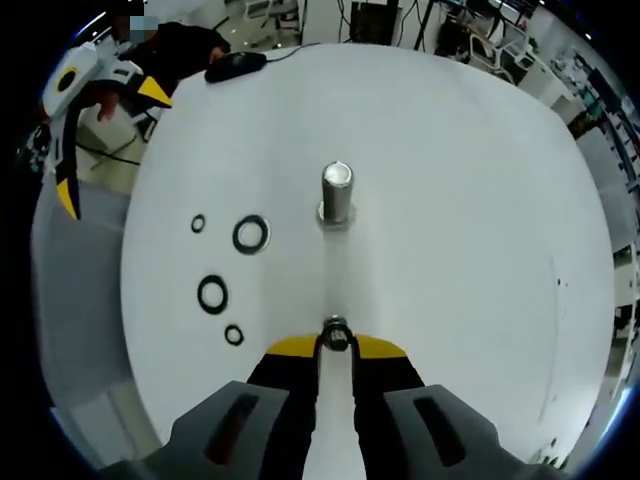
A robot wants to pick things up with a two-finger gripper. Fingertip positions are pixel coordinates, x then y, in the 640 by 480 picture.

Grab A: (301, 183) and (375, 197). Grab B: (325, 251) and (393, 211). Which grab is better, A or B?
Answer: A

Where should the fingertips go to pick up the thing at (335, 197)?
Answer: [[313, 202], [358, 197]]

